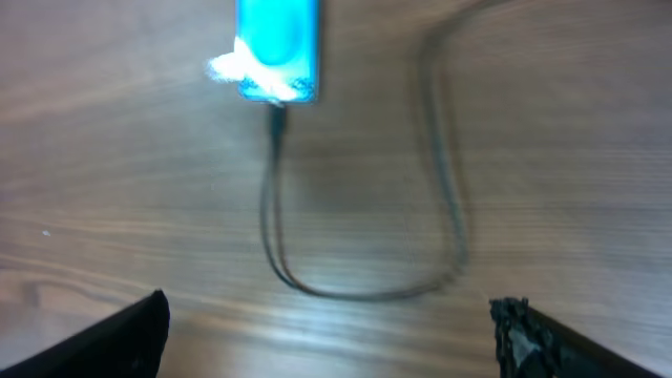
Prompt: What horizontal-and-vertical displacement aligns the gripper with the phone at (278, 22)? A rough figure will do.
Response: 4 cm left; 8 cm up.

Prompt: If the end effector travels 40 cm straight along where it's pointed, does it stop short of the phone at (278, 22)?
Response: No.

